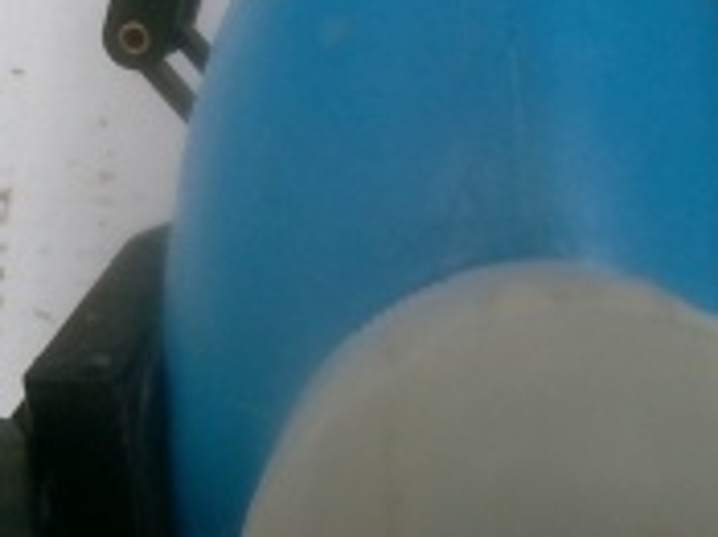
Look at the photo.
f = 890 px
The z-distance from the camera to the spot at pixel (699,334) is 60 mm.
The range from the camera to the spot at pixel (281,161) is 76 mm.
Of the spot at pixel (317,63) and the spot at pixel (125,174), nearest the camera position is the spot at pixel (317,63).
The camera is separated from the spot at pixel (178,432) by 82 mm.
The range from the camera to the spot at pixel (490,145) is 70 mm.
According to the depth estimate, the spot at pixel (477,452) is 57 mm from the camera.
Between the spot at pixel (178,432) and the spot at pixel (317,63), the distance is 35 mm.
